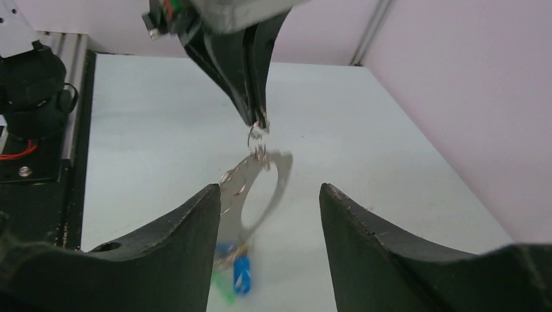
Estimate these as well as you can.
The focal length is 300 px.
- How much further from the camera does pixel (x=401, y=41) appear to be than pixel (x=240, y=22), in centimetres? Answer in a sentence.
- How much farther pixel (x=401, y=41) is than pixel (x=240, y=22) from the camera: 68.2 centimeters.
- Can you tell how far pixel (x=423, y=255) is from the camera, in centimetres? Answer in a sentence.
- Looking through the camera, pixel (x=423, y=255) is about 6.5 centimeters away.
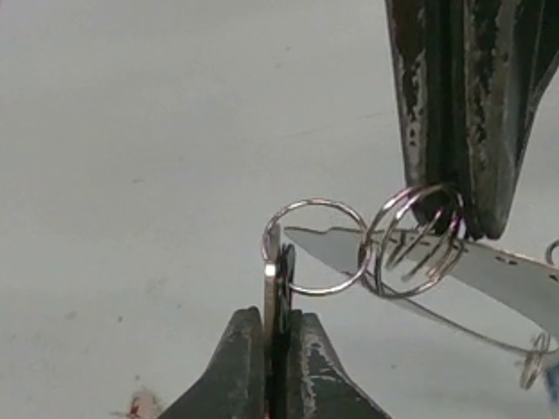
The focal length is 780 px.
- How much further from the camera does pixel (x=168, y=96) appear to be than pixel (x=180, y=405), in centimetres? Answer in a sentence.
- How much farther pixel (x=168, y=96) is than pixel (x=180, y=405) from the camera: 50.0 centimeters.
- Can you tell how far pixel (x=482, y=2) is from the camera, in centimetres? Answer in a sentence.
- Looking through the camera, pixel (x=482, y=2) is about 11.9 centimeters away.
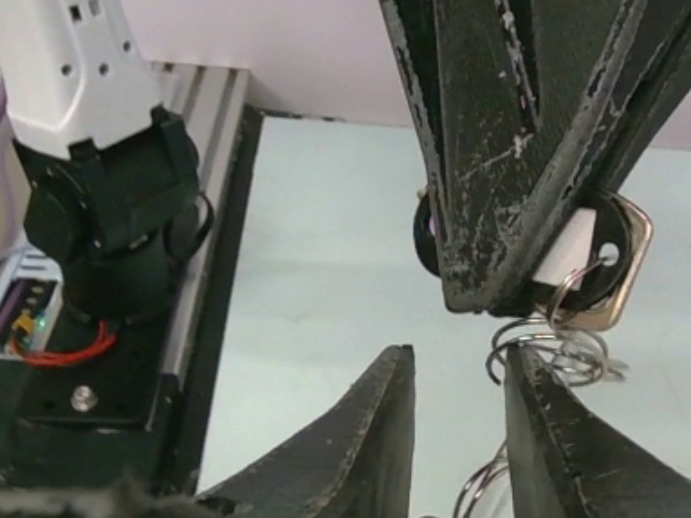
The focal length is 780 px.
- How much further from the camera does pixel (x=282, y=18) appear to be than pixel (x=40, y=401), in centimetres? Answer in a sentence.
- How much farther pixel (x=282, y=18) is than pixel (x=40, y=401) from the camera: 25.8 centimeters.
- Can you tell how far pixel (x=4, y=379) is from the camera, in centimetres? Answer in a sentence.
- Looking through the camera, pixel (x=4, y=379) is about 49.1 centimeters away.
